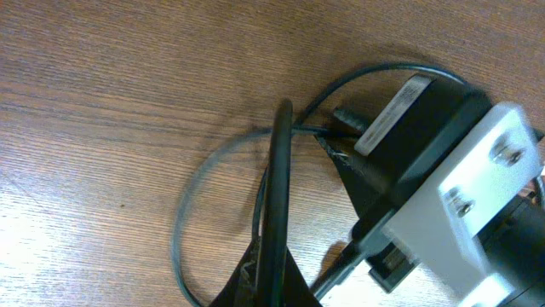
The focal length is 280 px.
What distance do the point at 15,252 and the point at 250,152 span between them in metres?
0.188

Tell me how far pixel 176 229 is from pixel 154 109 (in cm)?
9.3

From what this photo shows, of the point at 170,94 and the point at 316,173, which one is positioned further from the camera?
the point at 316,173

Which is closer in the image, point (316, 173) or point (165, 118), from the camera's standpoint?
point (165, 118)

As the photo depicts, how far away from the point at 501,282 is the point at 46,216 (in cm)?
27.8

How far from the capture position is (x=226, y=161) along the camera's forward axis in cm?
20.9

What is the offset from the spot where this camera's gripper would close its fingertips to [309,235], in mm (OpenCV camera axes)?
(31, 34, 135)

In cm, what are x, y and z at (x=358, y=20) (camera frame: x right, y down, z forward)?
(6.3, -9.7, 20.1)

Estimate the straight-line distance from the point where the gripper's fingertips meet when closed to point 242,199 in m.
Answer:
0.123

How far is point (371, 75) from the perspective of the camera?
0.210 m

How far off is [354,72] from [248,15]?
0.088 m

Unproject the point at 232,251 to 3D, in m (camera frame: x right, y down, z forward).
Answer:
(-0.033, 0.080, 0.224)

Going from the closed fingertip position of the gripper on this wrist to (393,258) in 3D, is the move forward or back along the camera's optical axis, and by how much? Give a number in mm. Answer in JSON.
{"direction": "forward", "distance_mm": 50}

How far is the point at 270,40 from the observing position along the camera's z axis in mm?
196

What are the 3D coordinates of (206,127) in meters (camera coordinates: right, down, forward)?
(-0.049, -0.019, 0.202)

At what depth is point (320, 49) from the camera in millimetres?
202

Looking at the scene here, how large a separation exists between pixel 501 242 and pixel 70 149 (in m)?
0.260

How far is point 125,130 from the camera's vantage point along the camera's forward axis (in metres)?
0.195

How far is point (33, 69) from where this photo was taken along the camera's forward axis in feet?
0.589

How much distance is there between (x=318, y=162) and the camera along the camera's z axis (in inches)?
8.60

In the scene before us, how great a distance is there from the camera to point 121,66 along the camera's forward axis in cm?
18.6

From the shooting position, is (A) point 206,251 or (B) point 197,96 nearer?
(B) point 197,96

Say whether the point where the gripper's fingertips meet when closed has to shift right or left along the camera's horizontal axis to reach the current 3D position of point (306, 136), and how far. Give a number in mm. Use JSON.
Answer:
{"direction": "right", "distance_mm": 27}

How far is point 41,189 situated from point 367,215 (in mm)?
221

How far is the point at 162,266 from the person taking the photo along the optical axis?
0.219 metres
